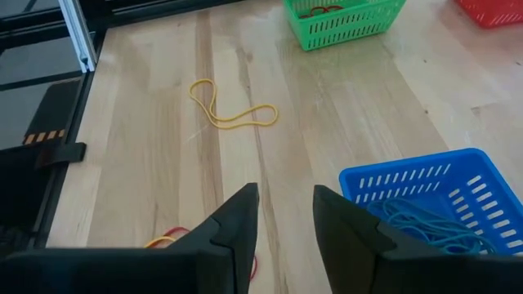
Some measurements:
> Tapping the blue basket at <451, 182> on its left edge sends it which way, away from the centre or toward the centre of the image?
Away from the centre
> If air were blown at the blue basket at <451, 182> from the outside inward toward the photo's middle, which way would the blue basket at <451, 182> be pushed, right or left?
Left
